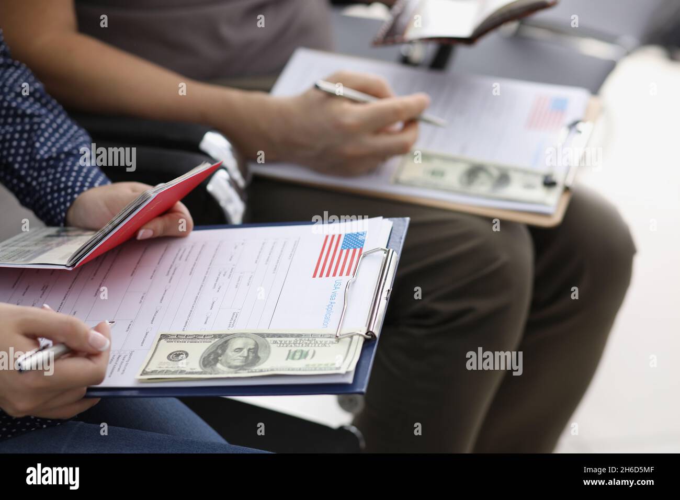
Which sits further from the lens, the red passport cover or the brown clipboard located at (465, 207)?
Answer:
the brown clipboard
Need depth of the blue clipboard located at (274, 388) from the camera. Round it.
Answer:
67 cm
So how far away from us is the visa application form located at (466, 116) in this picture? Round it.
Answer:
101 cm
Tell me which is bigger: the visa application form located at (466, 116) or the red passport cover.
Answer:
the visa application form
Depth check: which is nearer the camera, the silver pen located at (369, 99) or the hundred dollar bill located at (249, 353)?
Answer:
the hundred dollar bill
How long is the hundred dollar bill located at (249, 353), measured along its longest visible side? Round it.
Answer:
14 cm
